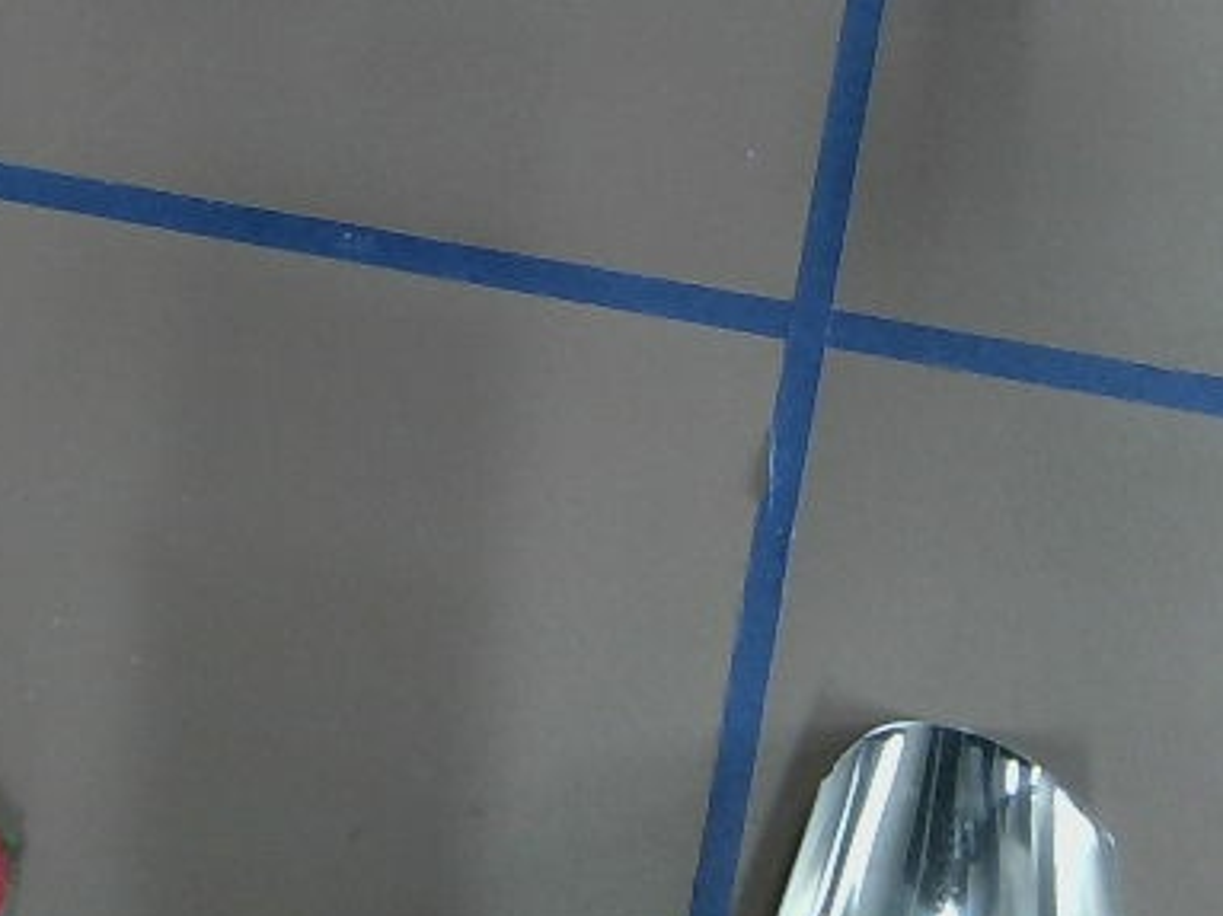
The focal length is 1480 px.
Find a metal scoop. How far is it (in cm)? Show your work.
Pixel: (953, 882)
Opposite edges: (796, 866), (1112, 866)
Apparent size = 1112 - 796 = 316 px
Real size: about 7.7 cm
Depth = focal length * real size / apparent size = 1480 * 7.7 / 316 = 36.1 cm
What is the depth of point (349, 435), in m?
0.388
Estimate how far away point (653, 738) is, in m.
0.378
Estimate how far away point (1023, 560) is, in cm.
37.6
